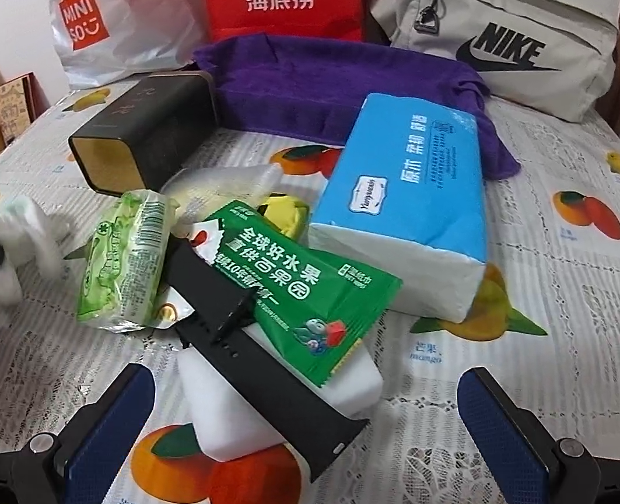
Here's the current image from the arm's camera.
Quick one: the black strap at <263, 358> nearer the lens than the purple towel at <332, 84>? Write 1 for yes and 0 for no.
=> 1
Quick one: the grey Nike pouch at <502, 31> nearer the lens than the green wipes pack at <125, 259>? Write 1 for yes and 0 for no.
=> 0
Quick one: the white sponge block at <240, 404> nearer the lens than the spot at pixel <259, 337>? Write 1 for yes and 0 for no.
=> 1
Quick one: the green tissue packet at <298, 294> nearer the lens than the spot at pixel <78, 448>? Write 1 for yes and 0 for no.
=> 0
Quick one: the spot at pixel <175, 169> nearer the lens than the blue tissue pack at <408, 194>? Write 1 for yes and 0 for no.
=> 0
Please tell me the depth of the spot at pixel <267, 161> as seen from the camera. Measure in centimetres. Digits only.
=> 29.6
